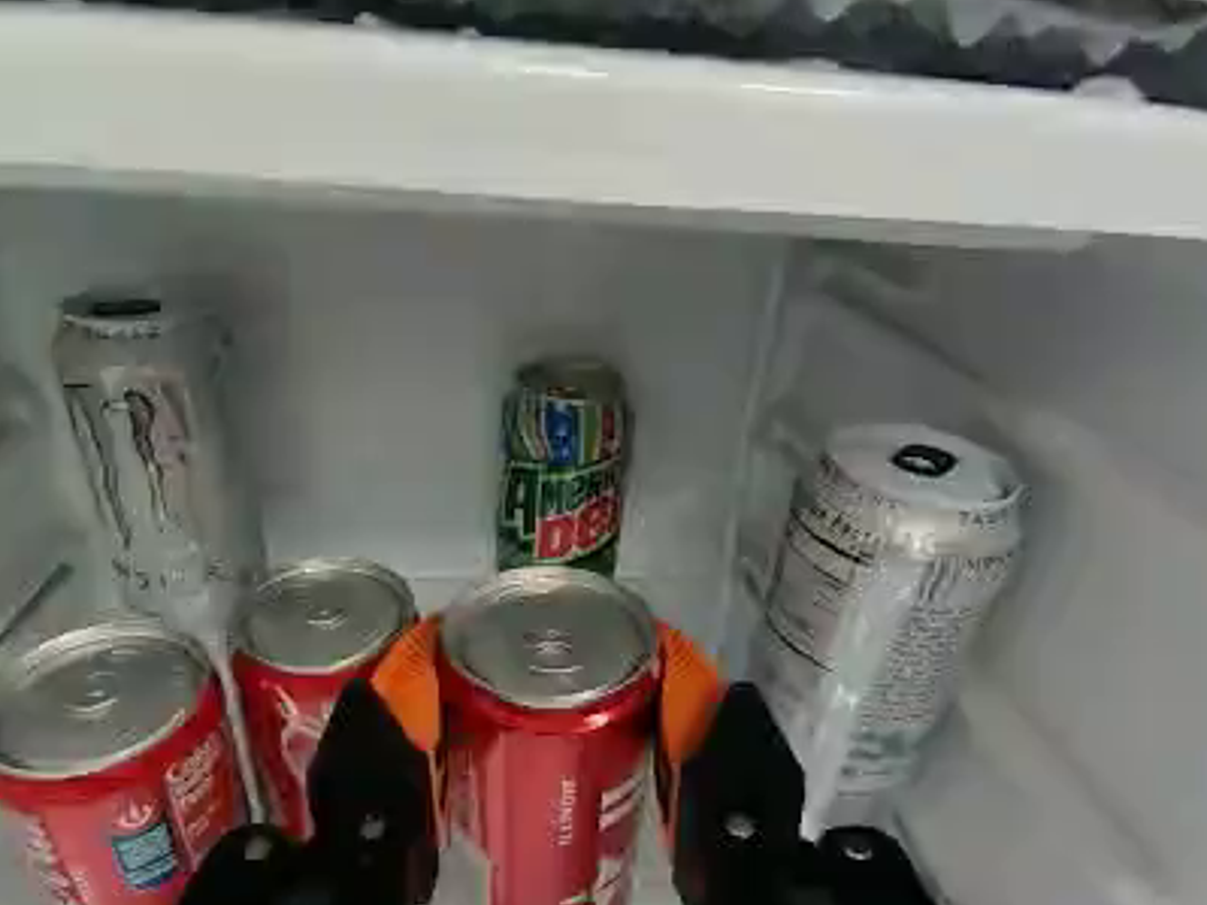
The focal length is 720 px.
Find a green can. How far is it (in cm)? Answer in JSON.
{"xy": [564, 479], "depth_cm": 34.7}
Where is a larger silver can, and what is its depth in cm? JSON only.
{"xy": [878, 585], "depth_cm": 21.1}
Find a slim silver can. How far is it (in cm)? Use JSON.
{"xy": [155, 449], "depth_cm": 28.8}
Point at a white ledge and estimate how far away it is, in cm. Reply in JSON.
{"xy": [464, 101], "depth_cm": 8.5}
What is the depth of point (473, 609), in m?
0.181
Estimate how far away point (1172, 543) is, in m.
0.174
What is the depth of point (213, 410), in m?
0.305
